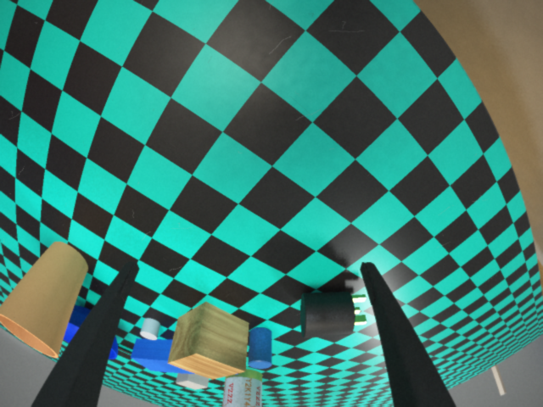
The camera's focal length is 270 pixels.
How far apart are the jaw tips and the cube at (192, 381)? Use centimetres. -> 35.8 cm.
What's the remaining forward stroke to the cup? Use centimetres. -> 2.1 cm.
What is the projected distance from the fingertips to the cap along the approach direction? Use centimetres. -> 7.5 cm.
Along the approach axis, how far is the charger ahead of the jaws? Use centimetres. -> 5.2 cm.
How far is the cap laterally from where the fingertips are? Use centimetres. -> 13.2 cm to the left.
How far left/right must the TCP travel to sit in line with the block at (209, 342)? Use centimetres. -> 4.7 cm to the left.
